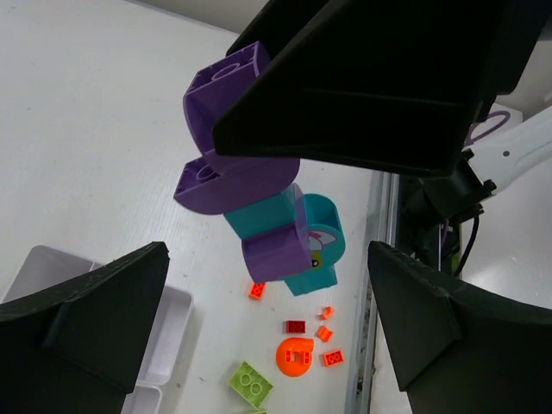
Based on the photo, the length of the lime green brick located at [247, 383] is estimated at 4.6 centimeters.
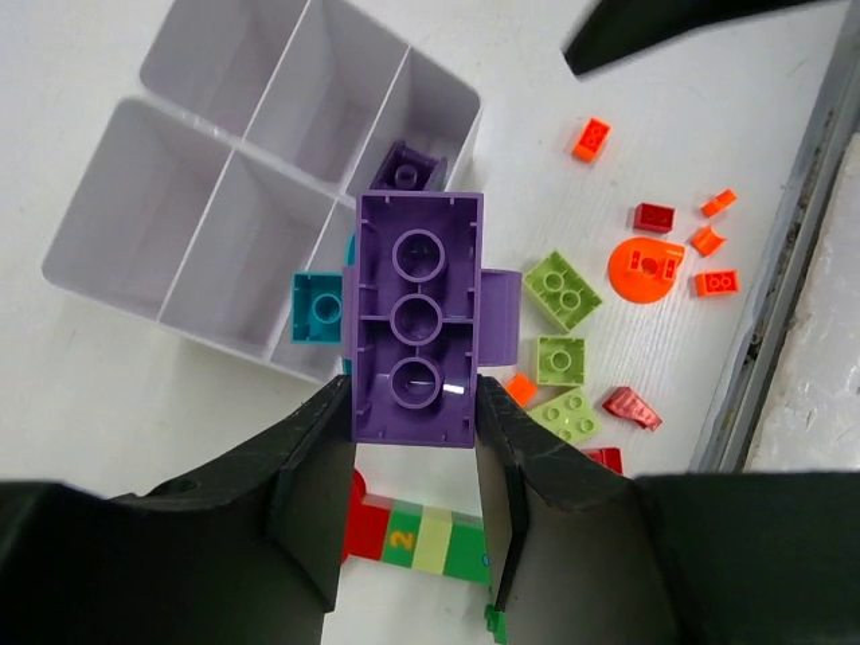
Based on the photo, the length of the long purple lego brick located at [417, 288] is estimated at 6.3 centimeters.
